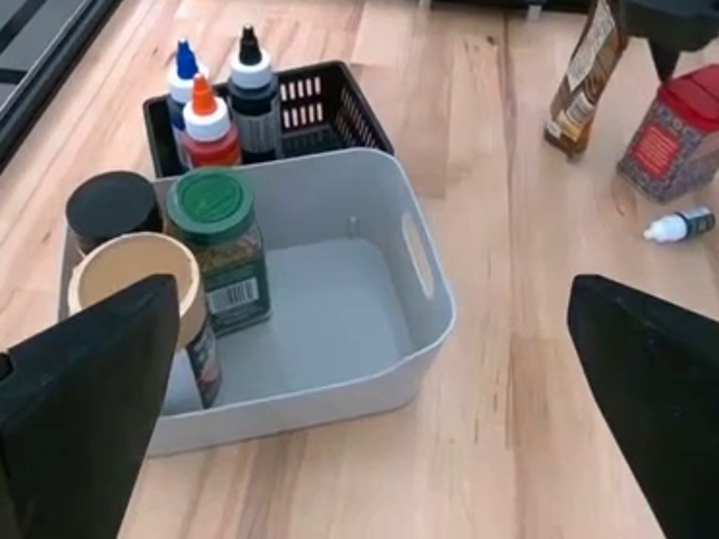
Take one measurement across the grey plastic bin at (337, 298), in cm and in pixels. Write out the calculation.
Physical size ≈ 15.3 cm
Edges: (263, 164), (312, 426)
Apparent size = √((312 - 263)² + (426 - 164)²) = 267 px
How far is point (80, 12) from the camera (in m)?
0.593
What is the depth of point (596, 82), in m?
0.435
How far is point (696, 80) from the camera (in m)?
0.421
